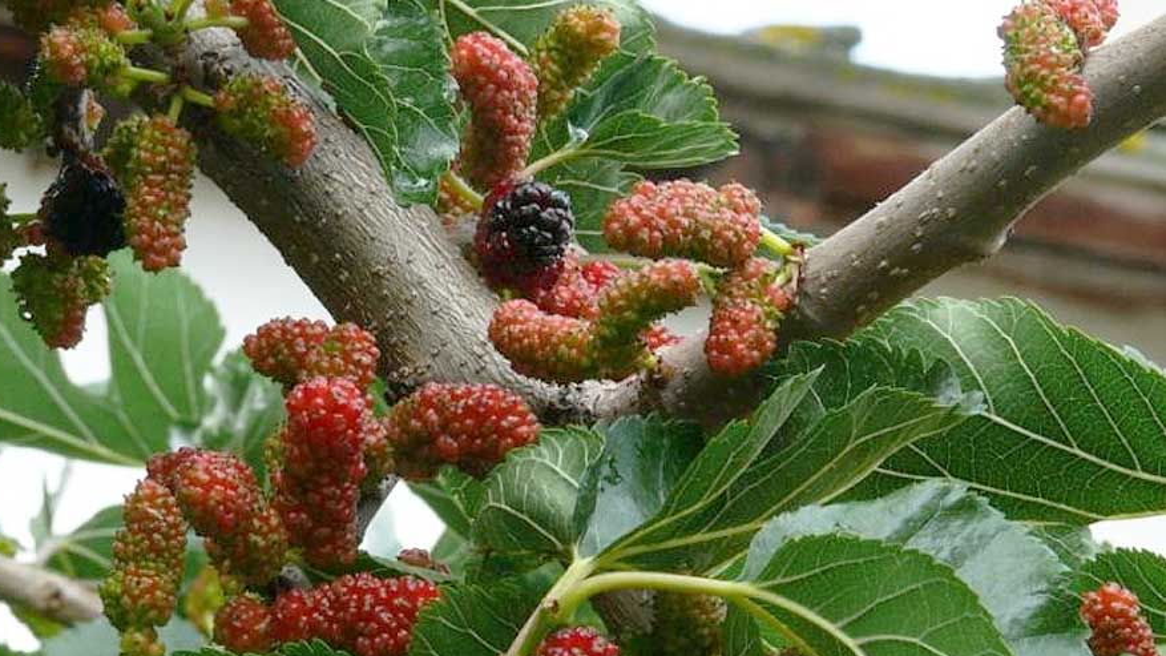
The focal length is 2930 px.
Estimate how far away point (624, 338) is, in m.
0.44
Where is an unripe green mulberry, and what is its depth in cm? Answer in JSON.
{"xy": [153, 186], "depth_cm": 44.4}
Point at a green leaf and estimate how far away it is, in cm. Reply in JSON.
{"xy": [785, 466], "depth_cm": 41.5}
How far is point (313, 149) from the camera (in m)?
0.46
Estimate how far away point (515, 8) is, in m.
0.50
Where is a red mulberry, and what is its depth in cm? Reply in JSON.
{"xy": [323, 469], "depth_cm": 43.3}
